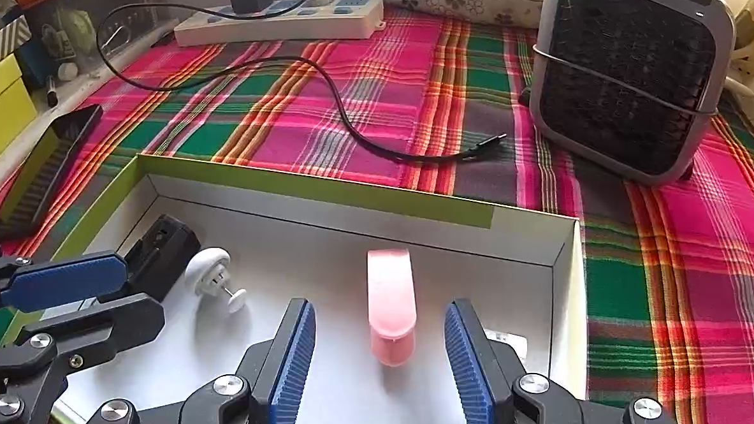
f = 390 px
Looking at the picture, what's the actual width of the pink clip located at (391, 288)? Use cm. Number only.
1.8
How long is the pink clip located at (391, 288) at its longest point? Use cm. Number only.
4.7
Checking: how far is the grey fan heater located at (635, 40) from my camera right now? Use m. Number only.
0.161
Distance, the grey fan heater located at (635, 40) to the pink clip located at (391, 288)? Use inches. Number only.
7.1
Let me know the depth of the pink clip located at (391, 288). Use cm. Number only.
14.9
